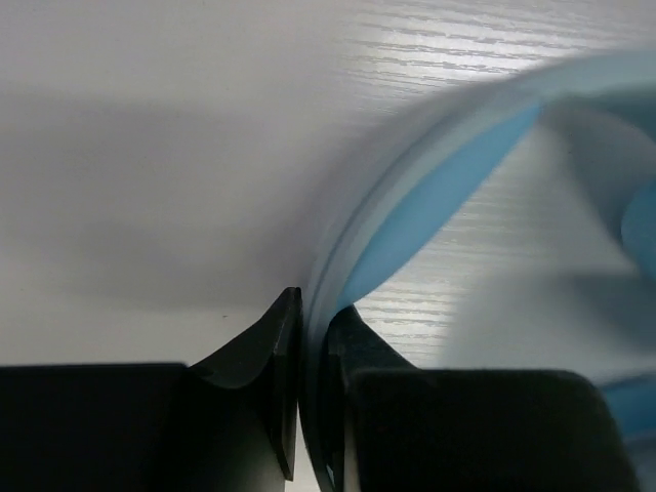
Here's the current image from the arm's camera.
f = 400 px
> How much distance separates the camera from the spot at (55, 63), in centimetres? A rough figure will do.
It's roughly 12 cm from the lens.
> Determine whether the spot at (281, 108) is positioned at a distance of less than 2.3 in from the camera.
No.
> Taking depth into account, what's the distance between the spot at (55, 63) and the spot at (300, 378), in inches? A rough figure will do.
Close to 5 in.
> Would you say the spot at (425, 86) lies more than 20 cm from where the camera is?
No.
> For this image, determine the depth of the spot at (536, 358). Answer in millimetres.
That's 168 mm.
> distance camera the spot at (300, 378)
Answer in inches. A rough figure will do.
It's roughly 4 in from the lens.
